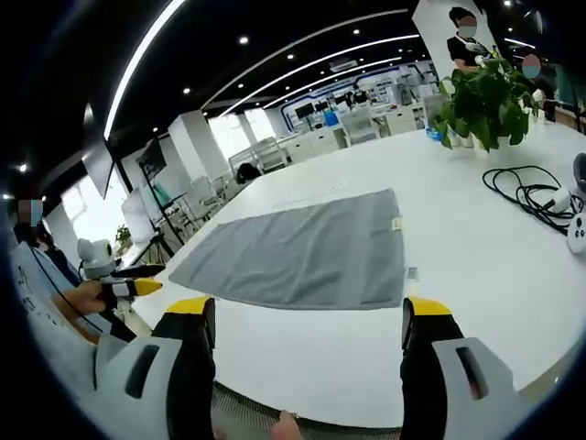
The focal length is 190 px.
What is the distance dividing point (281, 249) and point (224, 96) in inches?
227.83

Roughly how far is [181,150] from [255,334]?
5165 mm

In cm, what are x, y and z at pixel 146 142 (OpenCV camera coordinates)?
(-430.9, -192.7, 374.1)

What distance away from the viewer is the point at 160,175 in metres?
3.97

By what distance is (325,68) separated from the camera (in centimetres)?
514.1

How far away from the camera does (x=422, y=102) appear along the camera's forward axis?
195.2cm

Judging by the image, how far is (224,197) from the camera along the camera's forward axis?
3.90 meters

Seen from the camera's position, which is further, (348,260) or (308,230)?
(308,230)

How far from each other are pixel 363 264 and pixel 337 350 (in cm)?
15.1

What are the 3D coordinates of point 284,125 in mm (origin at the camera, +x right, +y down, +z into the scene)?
(-667, -2966, 6074)

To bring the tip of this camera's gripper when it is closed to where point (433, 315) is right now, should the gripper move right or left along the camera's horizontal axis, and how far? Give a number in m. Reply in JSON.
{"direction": "right", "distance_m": 0.056}

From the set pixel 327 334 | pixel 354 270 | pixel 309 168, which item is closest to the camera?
pixel 327 334

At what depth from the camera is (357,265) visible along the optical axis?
0.31m

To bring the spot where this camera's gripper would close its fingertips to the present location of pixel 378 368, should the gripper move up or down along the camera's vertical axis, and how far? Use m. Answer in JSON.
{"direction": "down", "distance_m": 0.118}

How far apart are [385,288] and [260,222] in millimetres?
475

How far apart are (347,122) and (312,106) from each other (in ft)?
11.59

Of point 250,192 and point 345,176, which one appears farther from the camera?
point 250,192

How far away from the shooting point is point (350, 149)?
102.7 cm

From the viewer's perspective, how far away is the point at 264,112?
5923 millimetres

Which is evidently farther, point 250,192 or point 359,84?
point 359,84

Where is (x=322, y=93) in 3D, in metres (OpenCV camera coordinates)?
(0.630, -4.033, 5.623)

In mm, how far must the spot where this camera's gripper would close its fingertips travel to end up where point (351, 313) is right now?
145

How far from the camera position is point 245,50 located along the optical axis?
2.69 meters

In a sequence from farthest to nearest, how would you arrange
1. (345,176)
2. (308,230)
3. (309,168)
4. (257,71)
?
(257,71) > (309,168) > (345,176) > (308,230)

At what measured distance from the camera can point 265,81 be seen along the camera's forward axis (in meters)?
4.63

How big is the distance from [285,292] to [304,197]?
0.40 m

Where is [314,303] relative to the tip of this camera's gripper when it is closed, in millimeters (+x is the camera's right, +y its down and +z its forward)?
(5, 84, 146)
